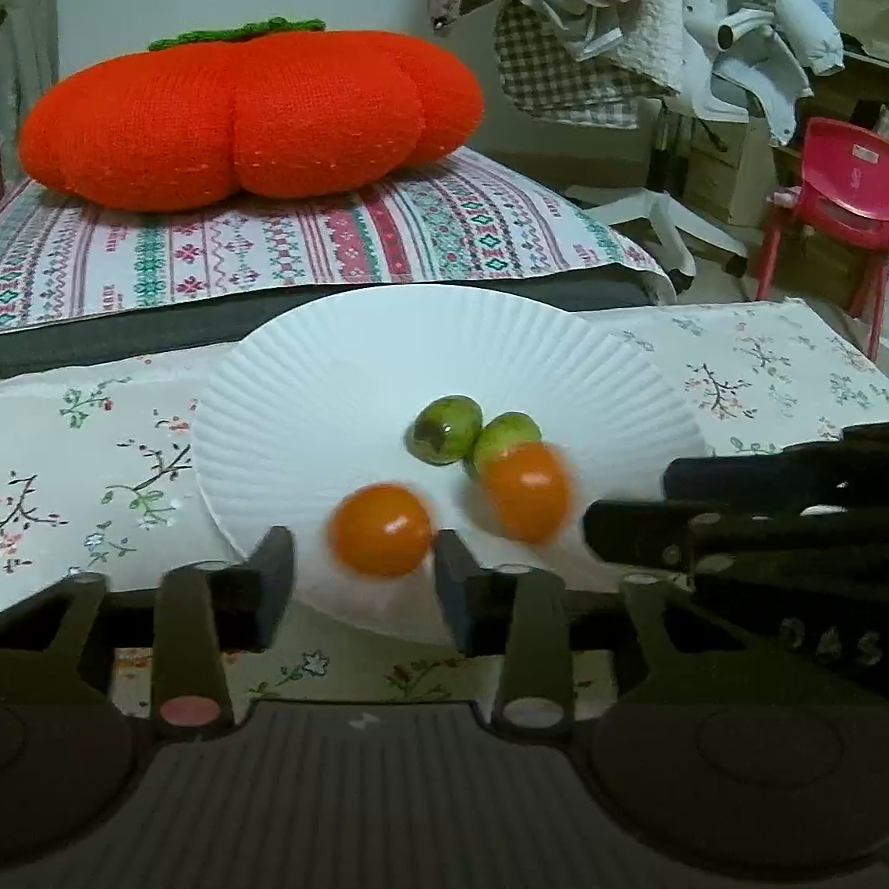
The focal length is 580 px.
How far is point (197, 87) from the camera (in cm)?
30.6
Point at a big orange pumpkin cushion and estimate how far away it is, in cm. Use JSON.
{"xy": [282, 115], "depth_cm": 30.6}
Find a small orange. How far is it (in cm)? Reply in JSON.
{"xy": [382, 524], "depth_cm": 14.7}
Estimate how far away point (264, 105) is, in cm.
30.4
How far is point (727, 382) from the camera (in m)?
0.330
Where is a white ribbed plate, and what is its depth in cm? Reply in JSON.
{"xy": [304, 418], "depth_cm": 25.7}
